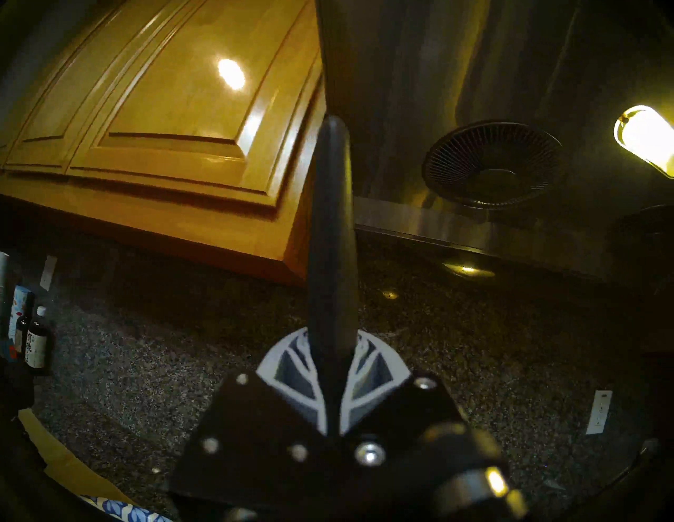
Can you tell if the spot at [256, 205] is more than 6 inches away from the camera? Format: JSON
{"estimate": true}
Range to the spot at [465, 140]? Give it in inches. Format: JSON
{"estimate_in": 12.6}
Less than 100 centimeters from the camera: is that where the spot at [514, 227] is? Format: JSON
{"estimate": true}
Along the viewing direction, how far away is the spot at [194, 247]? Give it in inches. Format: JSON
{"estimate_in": 14.2}
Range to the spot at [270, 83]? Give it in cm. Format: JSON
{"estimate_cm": 34.6}
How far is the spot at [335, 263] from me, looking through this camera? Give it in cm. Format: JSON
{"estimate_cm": 9.9}
